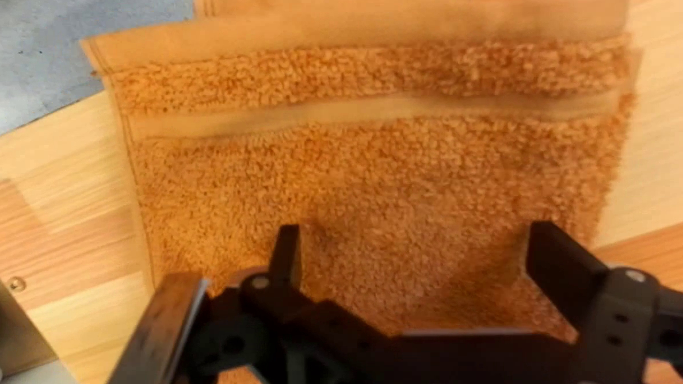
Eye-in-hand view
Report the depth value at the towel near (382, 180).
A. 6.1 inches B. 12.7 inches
A
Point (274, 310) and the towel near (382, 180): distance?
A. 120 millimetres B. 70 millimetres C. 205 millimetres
B
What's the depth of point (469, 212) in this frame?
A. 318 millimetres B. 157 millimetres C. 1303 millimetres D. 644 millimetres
B
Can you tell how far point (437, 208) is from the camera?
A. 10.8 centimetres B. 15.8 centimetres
B
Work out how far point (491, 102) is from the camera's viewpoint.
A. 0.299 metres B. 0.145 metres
B
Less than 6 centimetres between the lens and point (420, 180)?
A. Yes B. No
B
